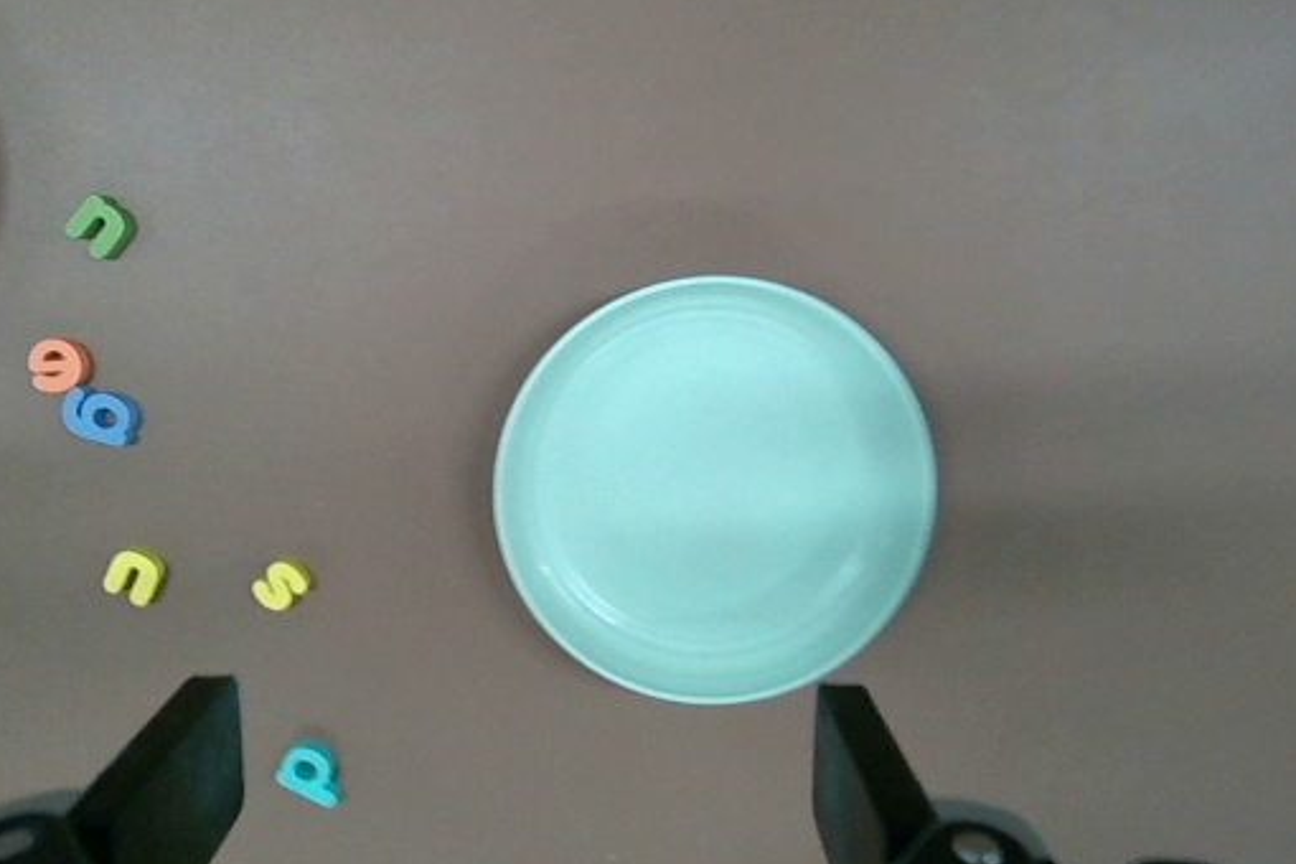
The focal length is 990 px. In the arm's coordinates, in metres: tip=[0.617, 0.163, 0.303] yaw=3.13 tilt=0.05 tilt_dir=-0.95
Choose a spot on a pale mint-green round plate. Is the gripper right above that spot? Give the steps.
Pale mint-green round plate: pixel (715, 468)
Where the gripper would land: (590, 425)
Error right in the image: about 0.058 m
Error up in the image: about -0.022 m
Image right, in the arm's axes = (cos(yaw), sin(yaw)) = (cos(3.13), sin(3.13)) = (-1.000, 0.012)
Image up, in the arm's axes = (-sin(yaw), cos(yaw)) = (-0.012, -1.000)
Move = error right * image right + error up * image up = 0.058 * (-1.000, 0.012) + (-0.022) * (-0.012, -1.000) = (-0.058, 0.023) m
Target = tip + move = (0.617, 0.163) + (-0.058, 0.023) = (0.559, 0.186) m
Length of the move = sqrt((-0.058)^2 + 0.023^2) = 0.062 m
Lined up (within 0.02 m)? 0.062 >= 0.02, so no
